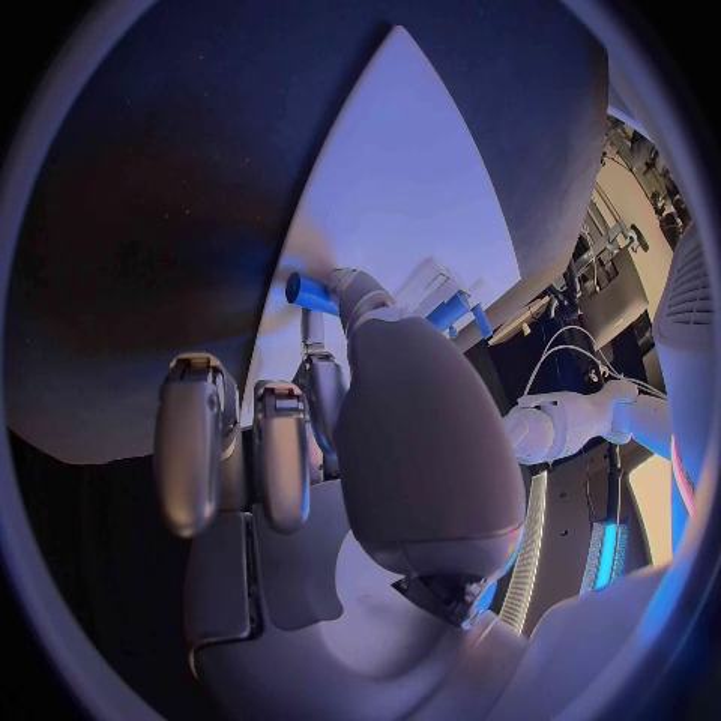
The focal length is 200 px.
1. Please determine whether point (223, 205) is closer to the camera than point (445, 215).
yes
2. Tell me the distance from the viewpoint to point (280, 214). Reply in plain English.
Roughly 3.1 inches from the viewpoint.
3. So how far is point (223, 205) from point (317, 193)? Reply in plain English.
Around 1.6 inches, point to point.
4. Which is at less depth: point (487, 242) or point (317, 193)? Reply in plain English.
Point (317, 193) is nearer.
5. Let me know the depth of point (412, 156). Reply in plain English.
Point (412, 156) sits about 2.9 inches away.
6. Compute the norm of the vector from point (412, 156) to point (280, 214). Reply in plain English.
Around 2.6 inches, point to point.
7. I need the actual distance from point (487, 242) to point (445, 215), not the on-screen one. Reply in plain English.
Estimated: 3.1 inches.
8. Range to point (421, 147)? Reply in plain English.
Close to 2.8 inches.
